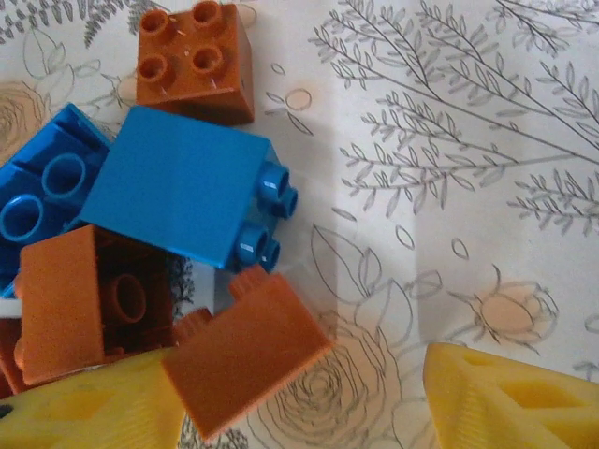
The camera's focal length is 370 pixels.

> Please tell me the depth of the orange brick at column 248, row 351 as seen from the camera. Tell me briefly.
Somewhere near 2.9 in.
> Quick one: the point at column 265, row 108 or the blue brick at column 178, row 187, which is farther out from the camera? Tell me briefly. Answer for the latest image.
The point at column 265, row 108 is further away.
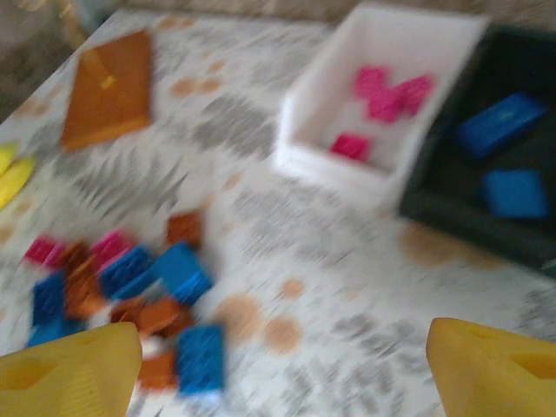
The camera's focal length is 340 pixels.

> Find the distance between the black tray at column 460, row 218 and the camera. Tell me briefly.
Roughly 9.7 in.
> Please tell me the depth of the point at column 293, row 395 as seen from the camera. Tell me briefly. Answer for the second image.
Around 9.8 in.
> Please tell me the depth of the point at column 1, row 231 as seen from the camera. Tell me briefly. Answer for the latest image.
About 15.8 in.
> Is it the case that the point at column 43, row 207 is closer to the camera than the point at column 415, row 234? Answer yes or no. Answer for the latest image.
No.
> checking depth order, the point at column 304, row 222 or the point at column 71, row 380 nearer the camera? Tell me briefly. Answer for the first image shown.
That's the point at column 71, row 380.
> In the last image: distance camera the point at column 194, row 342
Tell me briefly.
10.4 in from the camera.
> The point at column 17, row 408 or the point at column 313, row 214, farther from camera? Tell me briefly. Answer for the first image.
It's the point at column 313, row 214.
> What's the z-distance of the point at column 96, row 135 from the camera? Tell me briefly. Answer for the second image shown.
Approximately 17.0 in.
